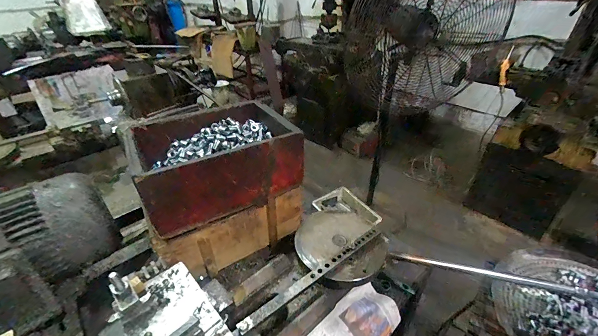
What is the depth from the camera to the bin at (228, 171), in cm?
68.4
